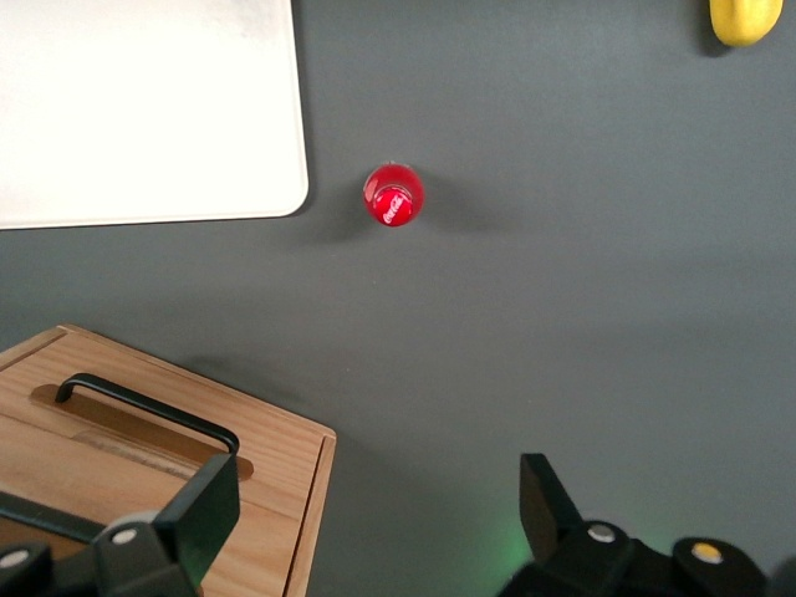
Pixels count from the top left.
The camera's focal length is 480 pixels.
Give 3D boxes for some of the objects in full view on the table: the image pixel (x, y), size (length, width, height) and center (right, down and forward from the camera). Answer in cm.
red bottle: [393, 194], [4.2, 3.9, 18.3], [-0.4, -9.9, 42.0] cm

